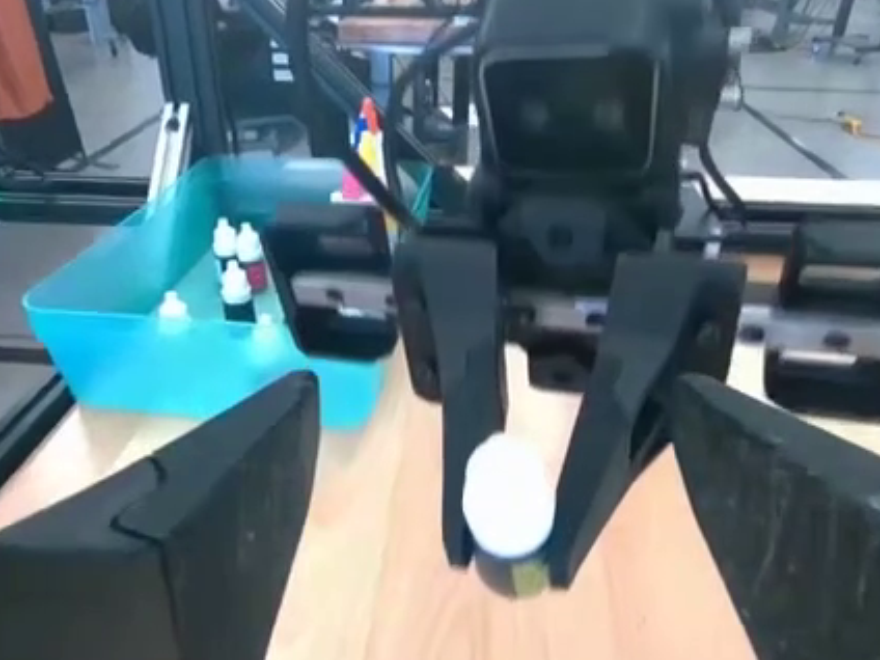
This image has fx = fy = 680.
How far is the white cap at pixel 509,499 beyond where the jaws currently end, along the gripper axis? 1.7 cm ahead.
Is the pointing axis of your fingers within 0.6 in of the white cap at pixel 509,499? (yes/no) no
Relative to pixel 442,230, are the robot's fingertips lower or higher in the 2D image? In the 2D image, the robot's fingertips appear lower than pixel 442,230.
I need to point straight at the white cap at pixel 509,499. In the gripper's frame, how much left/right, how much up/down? Go 0.4 cm right and 3.0 cm down.
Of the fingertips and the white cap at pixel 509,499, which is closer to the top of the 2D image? The fingertips are closer to the top edge than the white cap at pixel 509,499.
